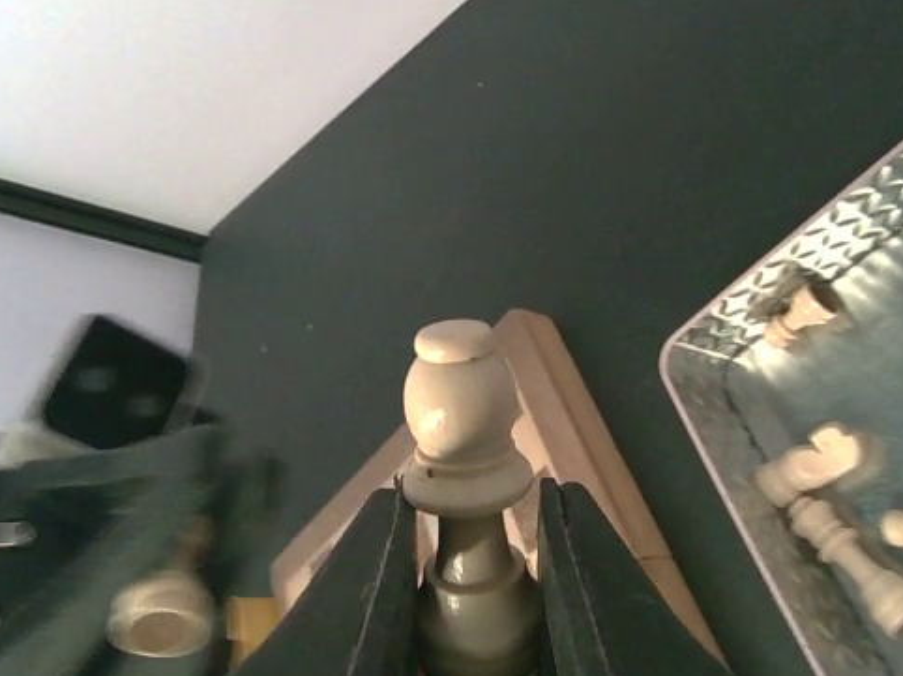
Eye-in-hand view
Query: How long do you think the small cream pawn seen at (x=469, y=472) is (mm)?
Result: 22mm.
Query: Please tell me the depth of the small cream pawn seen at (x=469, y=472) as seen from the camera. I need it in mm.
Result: 83mm.
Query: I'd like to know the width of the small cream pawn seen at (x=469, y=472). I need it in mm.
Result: 12mm.
